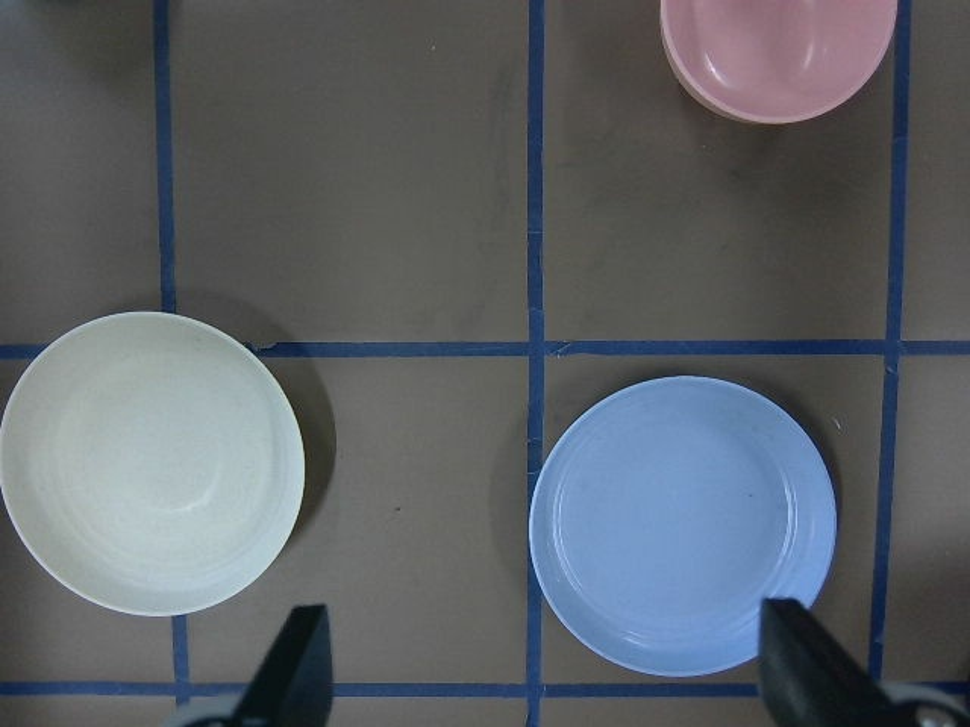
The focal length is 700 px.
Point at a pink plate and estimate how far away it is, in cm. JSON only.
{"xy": [766, 61], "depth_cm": 45.4}
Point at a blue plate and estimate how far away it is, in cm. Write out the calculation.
Position in the image: (685, 503)
Edge pixels: (567, 628), (793, 419)
Size in the image = √((793 − 567)² + (628 − 419)²) = 308 px
True size ≈ 20.5 cm
Distance from the camera = focal length × true size ÷ size in the image = 700 × 20.5 ÷ 308 = 46.6 cm
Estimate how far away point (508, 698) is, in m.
0.49
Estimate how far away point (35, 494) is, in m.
0.47
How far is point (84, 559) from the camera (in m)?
0.47
